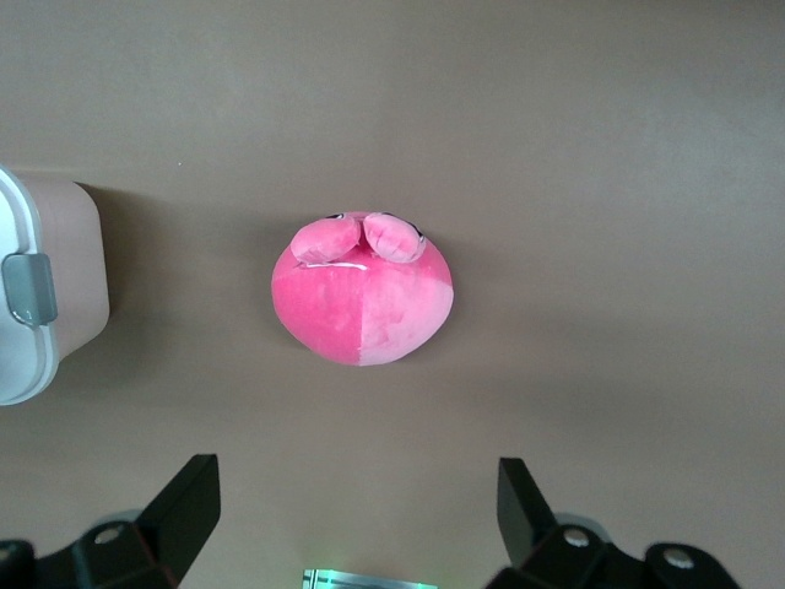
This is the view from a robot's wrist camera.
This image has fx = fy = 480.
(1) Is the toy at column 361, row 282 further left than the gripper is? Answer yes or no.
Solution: Yes
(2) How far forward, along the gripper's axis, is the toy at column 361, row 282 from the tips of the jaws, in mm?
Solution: It's 274 millimeters.
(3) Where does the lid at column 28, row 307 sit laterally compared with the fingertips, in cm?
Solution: Just about 31.3 centimeters left.
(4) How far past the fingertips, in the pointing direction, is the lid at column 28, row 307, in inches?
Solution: Around 10.3 inches to go.
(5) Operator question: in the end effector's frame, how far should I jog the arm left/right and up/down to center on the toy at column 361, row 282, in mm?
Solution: Move 18 millimeters left and 41 millimeters up.
